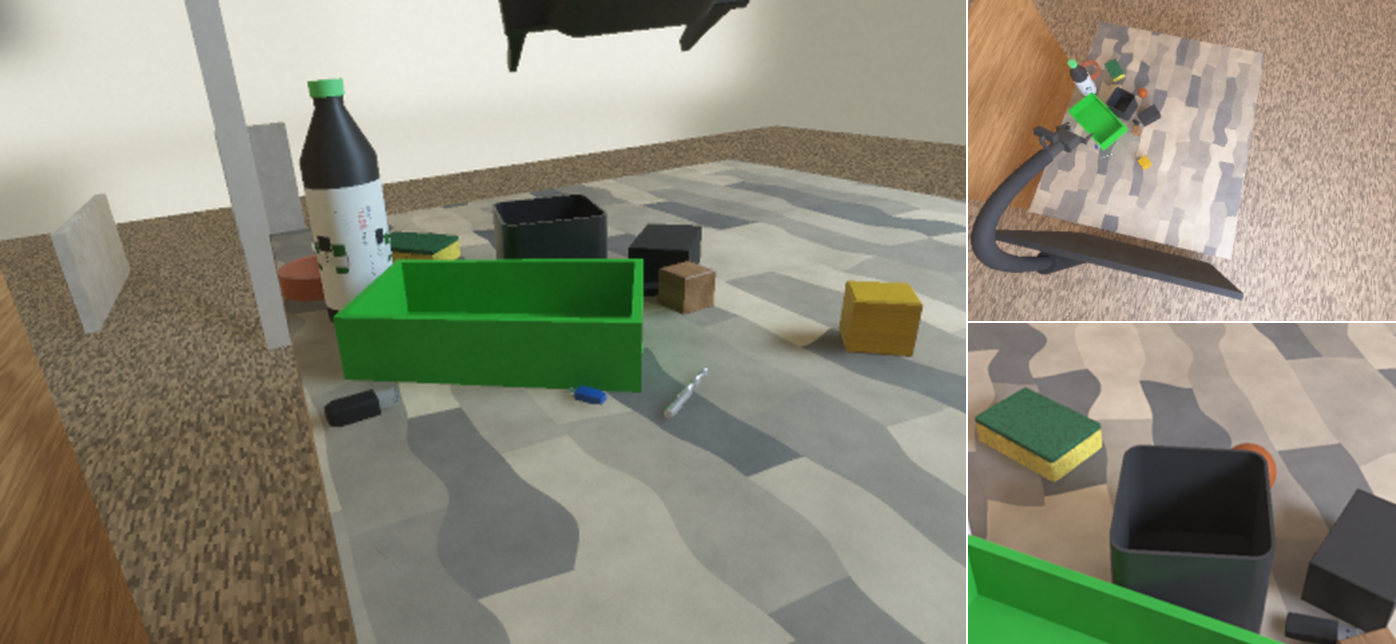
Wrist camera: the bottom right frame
Input: The sponge located at (x=1040, y=433) and the plug located at (x=1316, y=629): which is further from the camera? Reply in plain English.
Output: I think the sponge.
Input: What depth does the camera see the box located at (x=1366, y=562) at, in millimetres? Reply in plain English.
Output: I'd estimate 421 mm.
Input: Range to the surface at (x=1013, y=378), in millimetres? Reply in plain English.
Output: About 639 mm.
